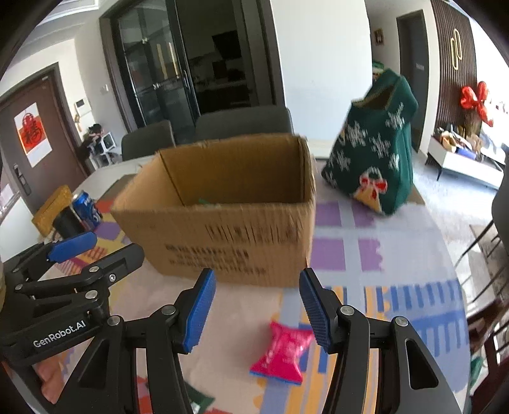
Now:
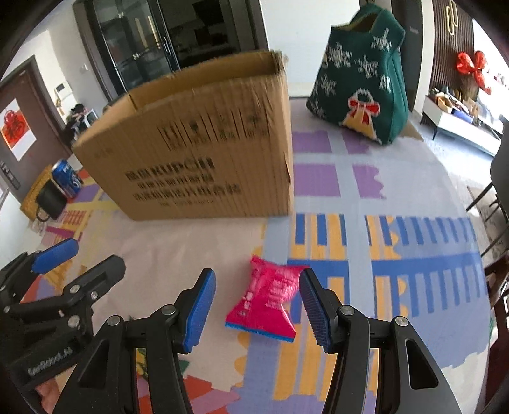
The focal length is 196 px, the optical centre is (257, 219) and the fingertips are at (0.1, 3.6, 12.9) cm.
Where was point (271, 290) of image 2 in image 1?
[287, 349]
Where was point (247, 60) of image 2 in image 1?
[275, 141]
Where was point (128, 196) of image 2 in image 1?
[163, 259]
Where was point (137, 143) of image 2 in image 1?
[182, 230]
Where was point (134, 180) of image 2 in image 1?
[173, 251]
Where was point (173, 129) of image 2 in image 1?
[219, 229]
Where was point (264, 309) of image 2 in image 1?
[281, 363]
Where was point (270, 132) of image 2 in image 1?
[298, 241]
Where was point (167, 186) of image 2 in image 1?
[203, 261]
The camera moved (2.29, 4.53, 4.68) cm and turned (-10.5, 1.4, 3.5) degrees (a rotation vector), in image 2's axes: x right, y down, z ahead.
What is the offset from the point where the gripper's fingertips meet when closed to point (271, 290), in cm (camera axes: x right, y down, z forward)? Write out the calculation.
Match in image 1: (287, 349)
Lens distortion: too large to triangulate
Depth by eye ≈ 14.6 cm
Right of the camera ≈ 1.1 cm
Down from the camera ≈ 5.5 cm
Offset = (right, down, depth) - fingertips = (1.1, 5.5, 14.6) - (0.1, 3.6, 12.9) = (1.0, 1.9, 1.7) cm
Between the fingers? no
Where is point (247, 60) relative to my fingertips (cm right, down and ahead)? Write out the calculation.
Match in image 1: (275, 141)
Lens distortion: too large to triangulate
Depth by eye ≈ 18.3 cm
Right of the camera ≈ -1.2 cm
Down from the camera ≈ -19.5 cm
Offset = (right, down, depth) - fingertips = (-1.2, -19.5, 18.3) - (0.1, 3.6, 12.9) = (-1.3, -23.1, 5.4) cm
Between the fingers? no
